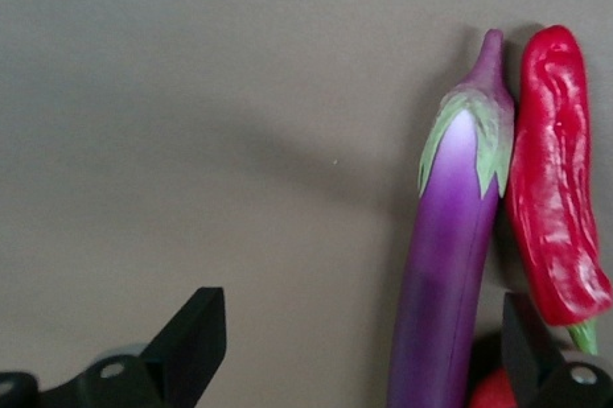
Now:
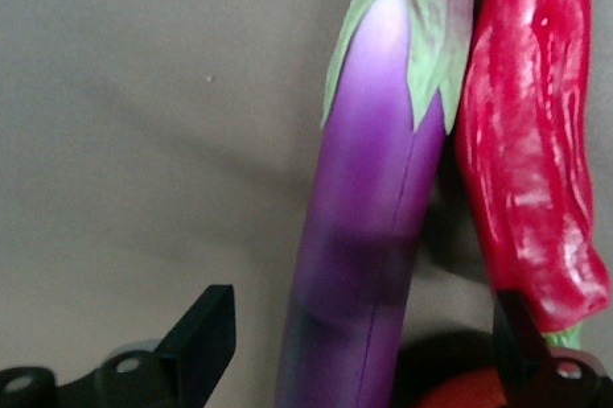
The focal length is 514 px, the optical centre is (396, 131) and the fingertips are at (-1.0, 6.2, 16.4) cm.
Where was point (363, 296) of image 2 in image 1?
[450, 311]
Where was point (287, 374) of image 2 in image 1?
[397, 371]
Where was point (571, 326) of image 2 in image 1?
[587, 319]
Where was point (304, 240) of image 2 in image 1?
[408, 269]
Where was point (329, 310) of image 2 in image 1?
[426, 320]
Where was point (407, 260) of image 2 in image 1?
[477, 282]
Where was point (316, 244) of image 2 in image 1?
[417, 274]
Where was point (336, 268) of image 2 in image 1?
[431, 289]
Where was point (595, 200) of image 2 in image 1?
[599, 235]
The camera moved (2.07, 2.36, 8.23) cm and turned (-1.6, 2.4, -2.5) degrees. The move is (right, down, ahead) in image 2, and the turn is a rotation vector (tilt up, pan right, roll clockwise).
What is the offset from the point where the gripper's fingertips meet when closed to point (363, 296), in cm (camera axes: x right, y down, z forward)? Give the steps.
Same point in image 1: (450, 311)
Lens distortion: small
Corrected for the turn = (450, 311) rotated by (1.6, -2.4, 2.5) degrees = (420, 296)
Shift in x = 420 - 363 = 57 px
Pixels from centre = 420 - 396 = 24 px
Depth = (focal length * move right - pixels from centre * move ahead) / shift = (514 * 2.07 - 24 * 8.23) / 57 = (1063.98 - 197.52) / 57 = 866.46 / 57 = 15.2 cm
Right of the camera = (x - centre x) * depth / focal length = (363 - 396) * 15.2 / 514 = -1.0 cm
Down from the camera = (y - centre y) * depth / focal length = (296 - 131) * 15.2 / 514 = 4.9 cm
Offset = (right, down, depth) - fingertips = (-1.0, 4.9, 15.2) - (-1.0, 6.2, 16.4) = (0.0, -1.3, -1.2) cm
Is that point where the fingertips would close? maybe
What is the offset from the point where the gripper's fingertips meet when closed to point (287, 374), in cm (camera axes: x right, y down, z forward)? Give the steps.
Same point in image 1: (397, 371)
Lens distortion: small
Corrected for the turn = (397, 371) rotated by (1.6, -2.4, 2.5) degrees = (366, 353)
Shift in x = 366 - 287 = 79 px
Pixels from centre = 366 - 396 = -30 px
Depth = (focal length * move right - pixels from centre * move ahead) / shift = (514 * 2.07 - (-30) * 8.23) / 79 = (1063.98 - (-246.9)) / 79 = 1310.88 / 79 = 16.6 cm
Right of the camera = (x - centre x) * depth / focal length = (287 - 396) * 16.6 / 514 = -3.5 cm
Down from the camera = (y - centre y) * depth / focal length = (374 - 131) * 16.6 / 514 = 7.8 cm
Offset = (right, down, depth) - fingertips = (-3.5, 7.8, 16.6) - (-1.0, 6.2, 16.4) = (-2.5, 1.6, 0.2) cm
Is that point where the fingertips would close? maybe
